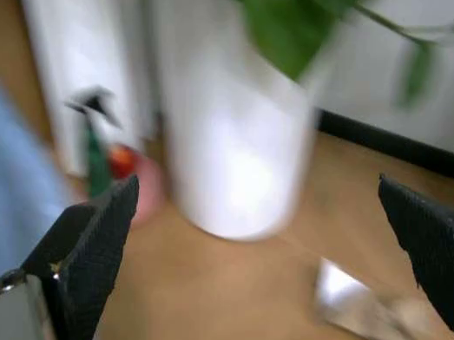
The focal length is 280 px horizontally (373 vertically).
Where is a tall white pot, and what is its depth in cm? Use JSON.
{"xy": [241, 120], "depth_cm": 50.6}
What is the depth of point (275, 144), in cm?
54.3
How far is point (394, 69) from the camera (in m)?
0.817
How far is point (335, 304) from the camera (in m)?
0.535
